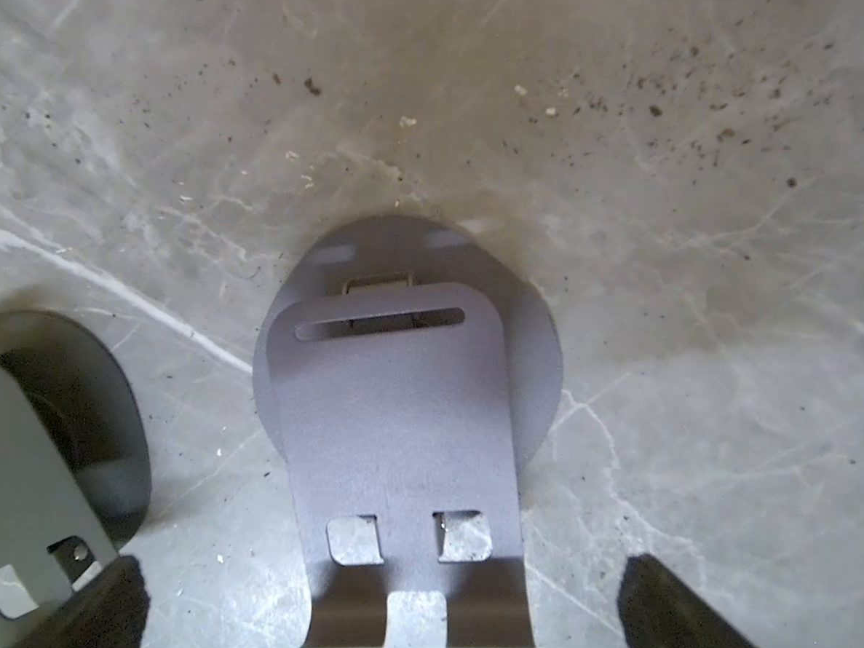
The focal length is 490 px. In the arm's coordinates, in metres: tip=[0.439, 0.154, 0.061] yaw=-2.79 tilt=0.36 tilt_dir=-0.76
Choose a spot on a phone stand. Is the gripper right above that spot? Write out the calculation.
Phone stand: at (397, 430)
Going straight down, the gripper lands at: (397, 497)
Error right in the image ≈ 0.000 m
Error up in the image ≈ 0.017 m
Image right, in the arm's axes = (cos(yaw), sin(yaw)) = (cos(-2.79), sin(-2.79)) = (-0.939, -0.344)
Image up, in the arm's axes = (-sin(yaw), cos(yaw)) = (0.344, -0.939)
Move = error right * image right + error up * image up = 0.000 * (-0.939, -0.344) + 0.017 * (0.344, -0.939) = (0.006, -0.016) m
New position = tip + move = (0.439, 0.154) + (0.006, -0.016) = (0.445, 0.138) m
Distance to move = sqrt(0.006^2 + (-0.016)^2) = 0.017 m
Lined up (within 0.02 m)? 0.017 < 0.02, so yes
